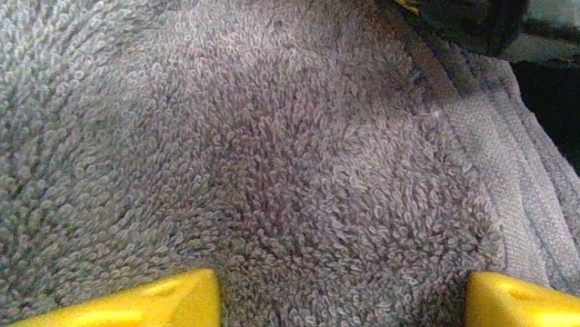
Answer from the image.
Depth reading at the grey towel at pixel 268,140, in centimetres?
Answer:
9.8
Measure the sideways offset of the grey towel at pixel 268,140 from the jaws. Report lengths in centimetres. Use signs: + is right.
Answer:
-1.7
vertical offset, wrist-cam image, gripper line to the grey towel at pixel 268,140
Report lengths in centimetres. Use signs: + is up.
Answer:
2.7
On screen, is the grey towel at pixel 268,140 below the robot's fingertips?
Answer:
no
